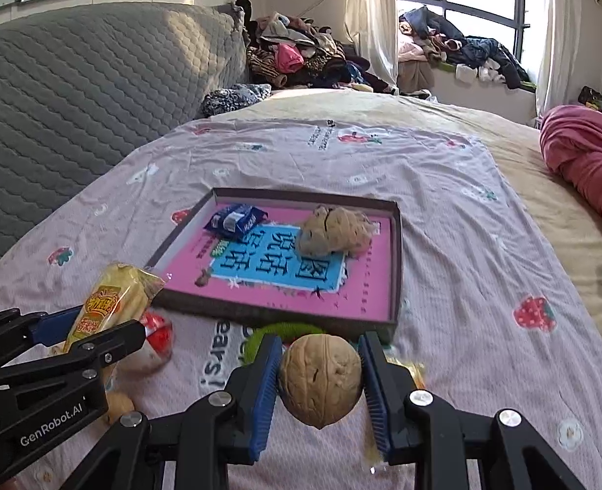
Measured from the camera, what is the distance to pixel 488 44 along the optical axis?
189.7 cm

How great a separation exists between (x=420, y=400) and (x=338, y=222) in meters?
0.294

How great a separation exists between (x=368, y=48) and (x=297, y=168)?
205.1cm

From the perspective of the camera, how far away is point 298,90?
4.937 feet

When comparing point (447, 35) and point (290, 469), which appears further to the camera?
point (447, 35)

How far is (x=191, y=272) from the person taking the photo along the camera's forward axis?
36.9 centimetres

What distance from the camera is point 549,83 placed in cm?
164.4

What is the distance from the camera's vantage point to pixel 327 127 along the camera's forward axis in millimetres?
817

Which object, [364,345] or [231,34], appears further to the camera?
[231,34]

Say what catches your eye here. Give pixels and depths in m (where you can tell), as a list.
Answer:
- walnut (320, 379): 0.093 m
- grey padded headboard (56, 93)
- tray (396, 264): 0.344 m
- red-and-blue capsule toy (153, 343): 0.242 m

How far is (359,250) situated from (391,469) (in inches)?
10.19

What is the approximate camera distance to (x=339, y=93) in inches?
54.47

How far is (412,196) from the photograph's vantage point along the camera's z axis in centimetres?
48.1

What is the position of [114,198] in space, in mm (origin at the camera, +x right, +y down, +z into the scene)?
(-398, -104, 547)

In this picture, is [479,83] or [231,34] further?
[479,83]

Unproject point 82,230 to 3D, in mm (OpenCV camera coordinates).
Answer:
(-413, -35, 457)

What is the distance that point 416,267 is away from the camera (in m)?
0.355

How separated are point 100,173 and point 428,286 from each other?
877 mm
